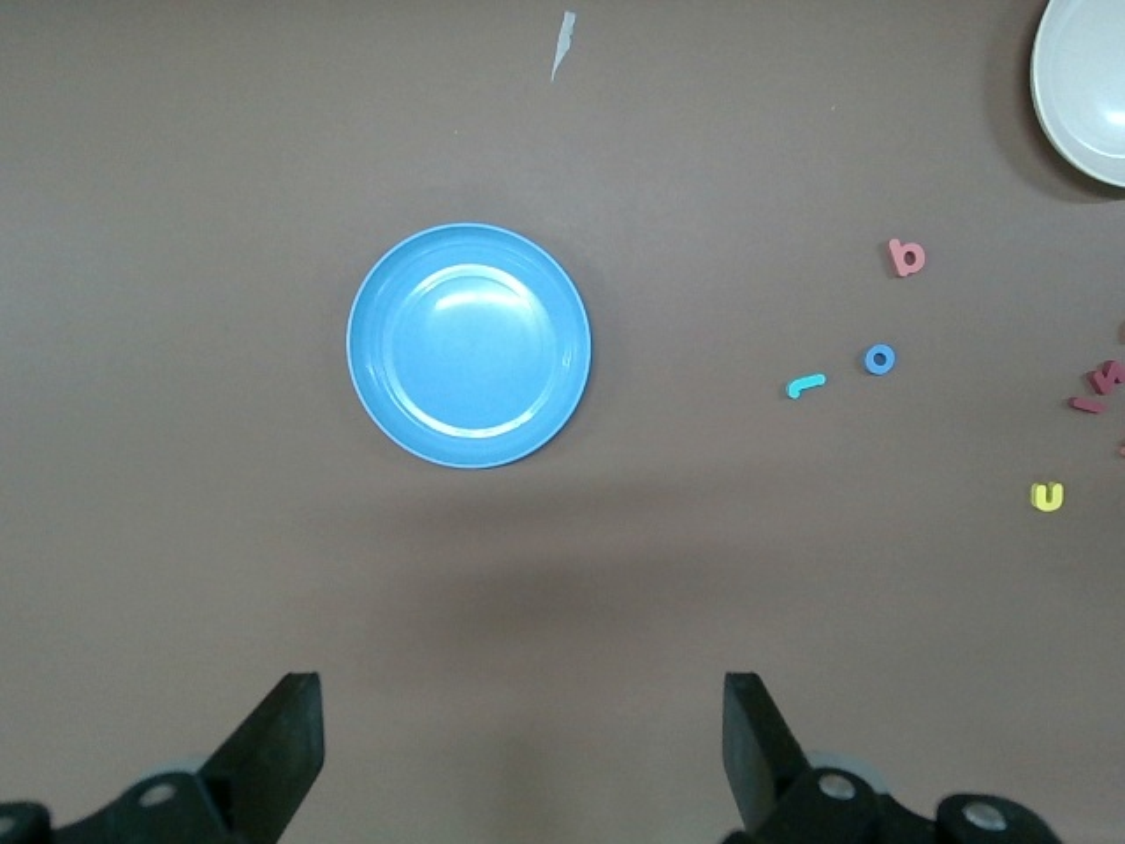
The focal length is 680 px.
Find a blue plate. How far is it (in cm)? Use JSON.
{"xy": [466, 326], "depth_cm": 56.8}
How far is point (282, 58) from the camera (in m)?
0.54
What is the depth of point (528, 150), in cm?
55.3
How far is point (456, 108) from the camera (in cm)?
54.7
